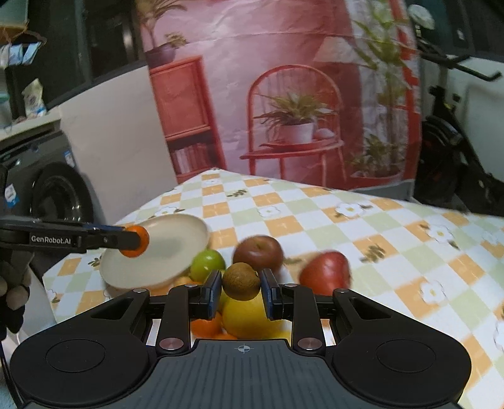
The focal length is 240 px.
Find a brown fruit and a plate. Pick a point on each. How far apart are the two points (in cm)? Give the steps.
Brown fruit: at (261, 252), depth ≈ 26.9 cm
Plate: at (177, 236), depth ≈ 41.3 cm
Offset across the image ≈ 13.8 cm
Depth offset = 41.3 - 26.9 = 14.4 cm
Straight-line distance = √(offset across the image² + depth offset²) = √(13.8² + 14.4²) = 19.9 cm
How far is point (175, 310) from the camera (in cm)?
7.7
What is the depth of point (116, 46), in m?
0.968
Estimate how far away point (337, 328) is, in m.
0.077
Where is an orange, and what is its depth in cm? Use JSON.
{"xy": [140, 230], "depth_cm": 23.6}
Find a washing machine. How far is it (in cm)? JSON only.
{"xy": [46, 188], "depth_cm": 87.3}
